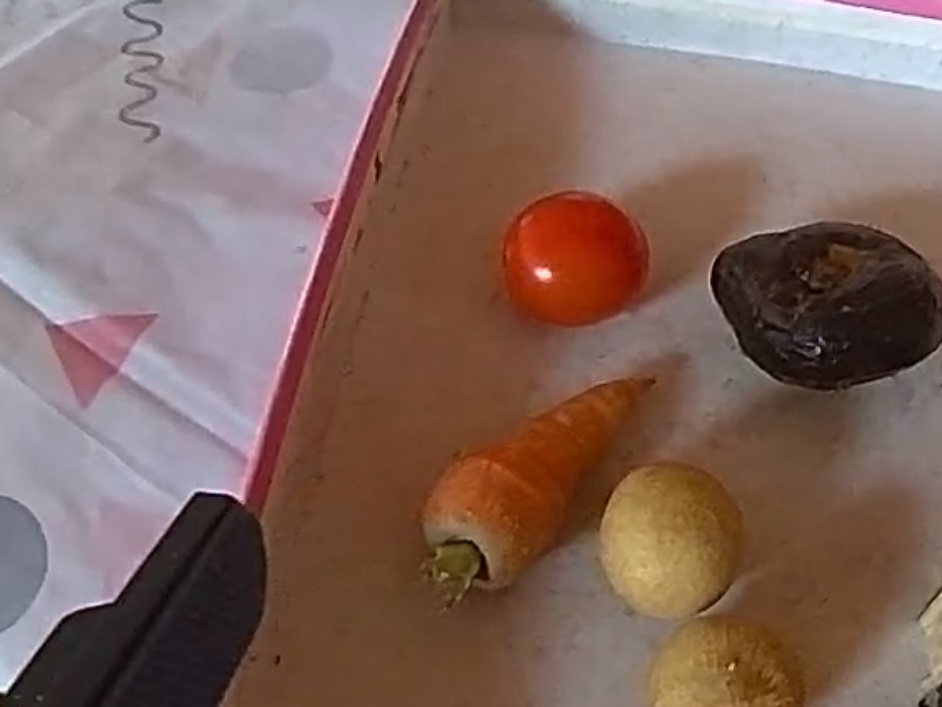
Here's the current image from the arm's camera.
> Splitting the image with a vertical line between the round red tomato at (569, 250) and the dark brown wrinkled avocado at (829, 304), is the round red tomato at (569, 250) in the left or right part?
left
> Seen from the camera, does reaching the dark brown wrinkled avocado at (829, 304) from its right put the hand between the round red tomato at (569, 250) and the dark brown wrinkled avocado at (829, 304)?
no
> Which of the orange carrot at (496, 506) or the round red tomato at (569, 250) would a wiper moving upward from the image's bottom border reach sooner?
the orange carrot
